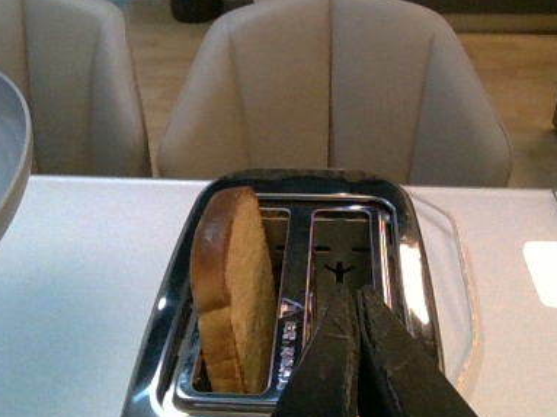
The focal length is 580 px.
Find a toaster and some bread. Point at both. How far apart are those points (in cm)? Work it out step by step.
Toaster: pixel (342, 227), depth ~ 38.6 cm
Bread: pixel (229, 262), depth ~ 29.3 cm
Offset in the image plane ~ 6.4 cm
Depth offset = 38.6 - 29.3 = 9.3 cm
Total distance = sqrt(offset in the image plane**2 + depth offset**2) = sqrt(6.4**2 + 9.3**2) = 11.3 cm
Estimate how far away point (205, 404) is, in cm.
26.3
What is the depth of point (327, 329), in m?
0.086
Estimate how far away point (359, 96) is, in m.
0.884
